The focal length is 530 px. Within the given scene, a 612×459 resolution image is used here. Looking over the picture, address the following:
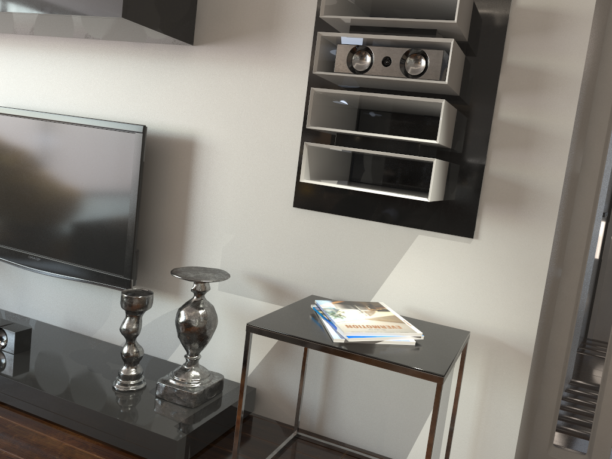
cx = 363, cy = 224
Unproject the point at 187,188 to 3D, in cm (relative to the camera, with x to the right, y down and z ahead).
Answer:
(-74, -15, 221)

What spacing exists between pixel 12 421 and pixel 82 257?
26.6 inches

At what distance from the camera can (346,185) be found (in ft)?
5.79

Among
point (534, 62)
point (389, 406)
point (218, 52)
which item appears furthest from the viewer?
point (218, 52)

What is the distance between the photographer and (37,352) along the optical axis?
2.21m

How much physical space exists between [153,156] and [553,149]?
162cm

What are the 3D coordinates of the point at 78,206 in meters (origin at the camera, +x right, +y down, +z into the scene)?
(-1.22, -0.08, 2.24)

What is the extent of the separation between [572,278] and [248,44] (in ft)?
5.07

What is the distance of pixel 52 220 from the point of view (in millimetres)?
2302

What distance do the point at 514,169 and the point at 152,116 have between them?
1521 millimetres

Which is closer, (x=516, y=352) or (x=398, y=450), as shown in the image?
(x=516, y=352)

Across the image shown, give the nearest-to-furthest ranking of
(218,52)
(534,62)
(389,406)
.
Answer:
(534,62), (389,406), (218,52)

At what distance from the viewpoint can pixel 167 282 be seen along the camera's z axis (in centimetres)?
228

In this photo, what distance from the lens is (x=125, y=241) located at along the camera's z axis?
2167mm

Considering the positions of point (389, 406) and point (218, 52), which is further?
point (218, 52)

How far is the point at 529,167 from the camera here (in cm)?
174

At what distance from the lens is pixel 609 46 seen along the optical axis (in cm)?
189

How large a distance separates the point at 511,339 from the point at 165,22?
5.63 feet

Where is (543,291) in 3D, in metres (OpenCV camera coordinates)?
(0.60, 0.22, 1.75)

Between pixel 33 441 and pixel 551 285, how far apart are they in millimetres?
1852

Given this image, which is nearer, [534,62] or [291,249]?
[534,62]

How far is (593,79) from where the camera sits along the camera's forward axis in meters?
1.84

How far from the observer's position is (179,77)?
219 cm
